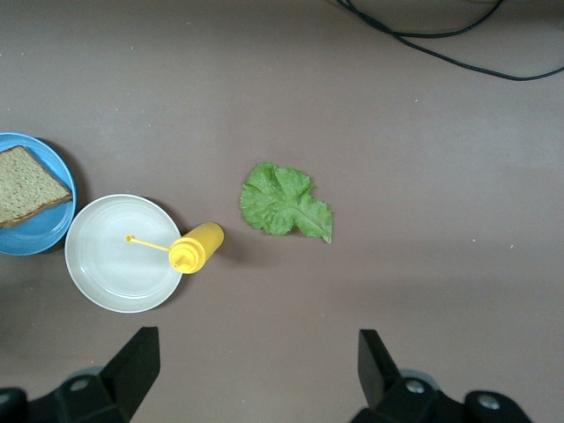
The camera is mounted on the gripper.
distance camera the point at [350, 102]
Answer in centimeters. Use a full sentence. Along the camera's viewing axis, the point at [350, 102] is 54.4 cm out.
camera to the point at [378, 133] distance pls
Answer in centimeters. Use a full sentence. The point at [378, 133] is at a depth of 54.9 cm.
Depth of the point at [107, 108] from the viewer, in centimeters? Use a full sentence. From the viewpoint of this photo, the point at [107, 108] is 55.1 cm away.
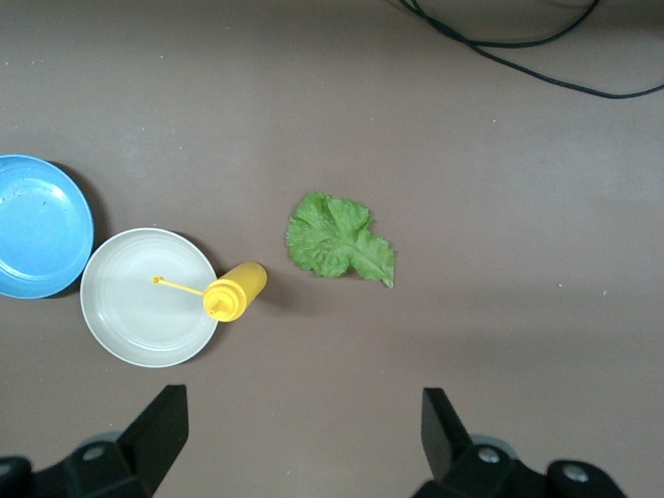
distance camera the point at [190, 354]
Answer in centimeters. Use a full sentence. Along the camera's viewing axis, the point at [190, 354] is 56.2 cm out.
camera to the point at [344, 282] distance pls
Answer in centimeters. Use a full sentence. The point at [344, 282] is at a depth of 57.3 cm.
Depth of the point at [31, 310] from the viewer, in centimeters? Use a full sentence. From the viewpoint of this photo, the point at [31, 310] is 58.4 cm away.
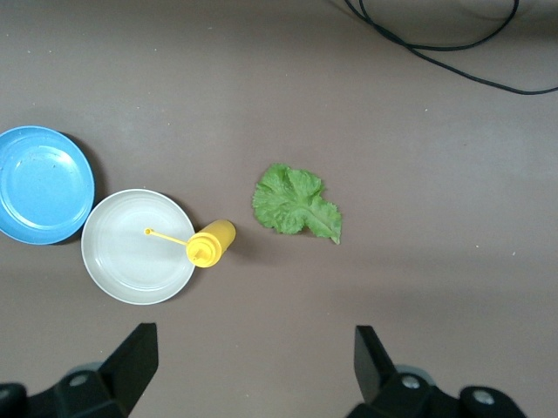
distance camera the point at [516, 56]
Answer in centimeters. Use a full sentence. Along the camera's viewing axis, the point at [516, 56] is 54.7 cm out.
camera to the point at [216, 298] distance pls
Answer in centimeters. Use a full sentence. The point at [216, 298] is at a depth of 59.6 cm.
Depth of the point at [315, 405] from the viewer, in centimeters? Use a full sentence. From the viewpoint of this photo, the point at [315, 405] is 61.4 cm away.
